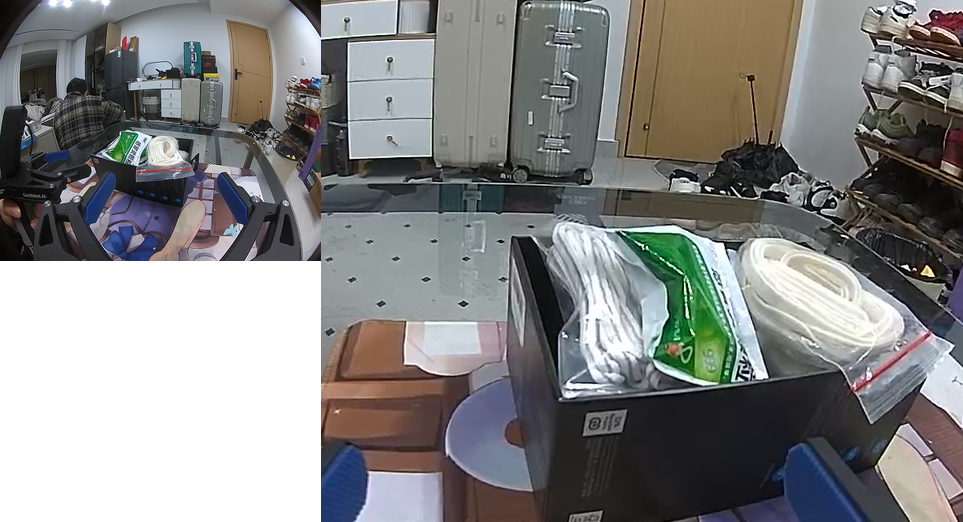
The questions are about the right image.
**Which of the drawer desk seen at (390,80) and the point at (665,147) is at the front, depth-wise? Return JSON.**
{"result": "drawer desk seen at (390,80)"}

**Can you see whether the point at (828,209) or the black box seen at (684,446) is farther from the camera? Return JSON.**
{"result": "point at (828,209)"}

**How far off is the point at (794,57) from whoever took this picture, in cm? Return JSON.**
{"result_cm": 252}

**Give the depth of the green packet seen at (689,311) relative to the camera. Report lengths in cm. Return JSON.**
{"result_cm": 18}

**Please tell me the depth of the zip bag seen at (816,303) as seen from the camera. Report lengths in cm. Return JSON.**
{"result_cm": 21}

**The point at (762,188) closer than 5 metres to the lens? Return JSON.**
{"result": true}

